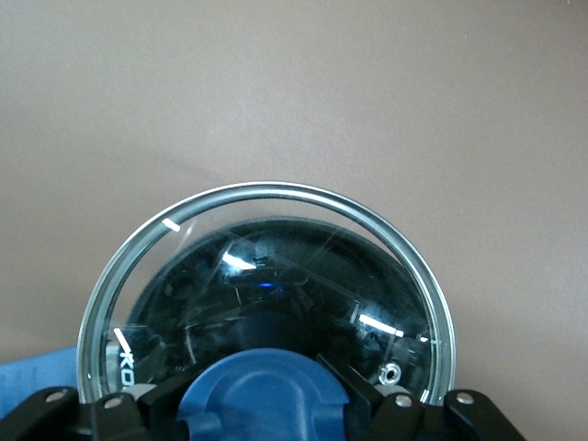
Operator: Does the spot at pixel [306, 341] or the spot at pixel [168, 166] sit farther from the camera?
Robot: The spot at pixel [168, 166].
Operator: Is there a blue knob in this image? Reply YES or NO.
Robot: YES.
